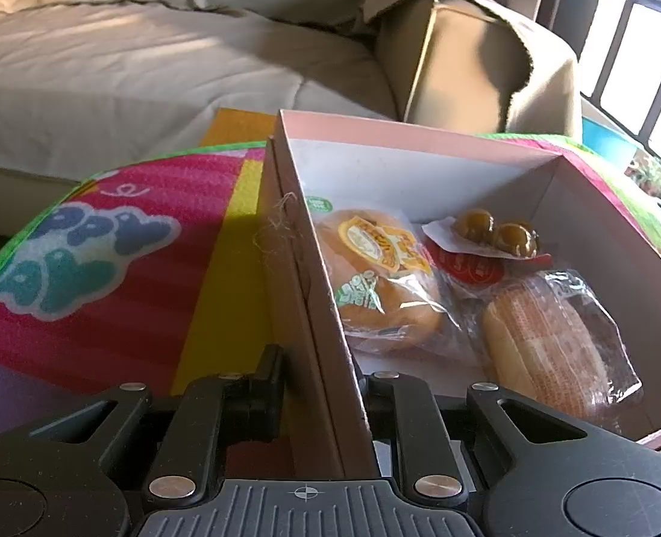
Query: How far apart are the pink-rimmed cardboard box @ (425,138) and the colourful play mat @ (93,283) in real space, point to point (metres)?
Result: Looks like 0.184 metres.
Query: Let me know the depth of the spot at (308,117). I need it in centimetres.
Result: 21.2 centimetres, roughly.
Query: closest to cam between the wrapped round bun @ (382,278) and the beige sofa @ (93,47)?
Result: The wrapped round bun sits closer.
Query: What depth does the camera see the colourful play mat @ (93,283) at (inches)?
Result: Its depth is about 7.4 inches.
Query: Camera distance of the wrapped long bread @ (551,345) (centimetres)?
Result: Estimated at 17.7 centimetres.
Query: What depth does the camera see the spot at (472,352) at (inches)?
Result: Roughly 7.5 inches.
